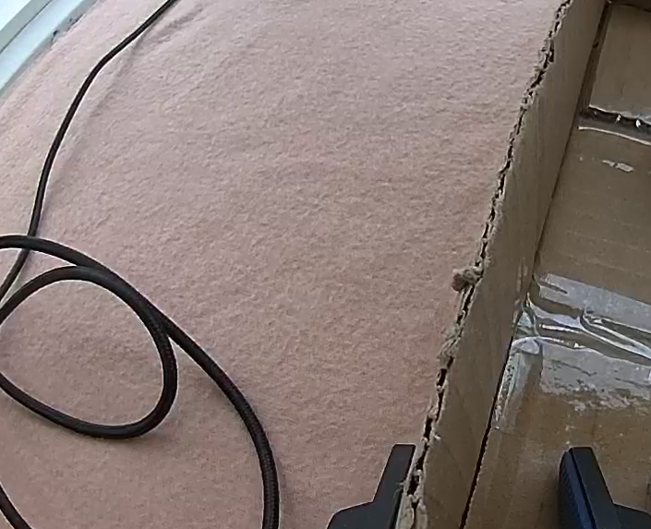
Q1. Roughly how far is the spot at pixel (213,42) from the spot at pixel (233,404) in the actual scene in centimetres? A rough figure will do. Use a full sentence.
A1. The vector from the spot at pixel (213,42) to the spot at pixel (233,404) has a length of 17 centimetres.

Q2. Estimate the camera's range to the spot at pixel (586,196). [centimetres] A rough figure will do. Use a full sentence.
A2. In camera coordinates, the spot at pixel (586,196) has a depth of 16 centimetres.

Q3. farther from camera: the spot at pixel (224,294) or the spot at pixel (213,42)? Use a full sentence.
A3. In terms of distance to the camera, between the spot at pixel (224,294) and the spot at pixel (213,42) the larger belongs to the spot at pixel (213,42).

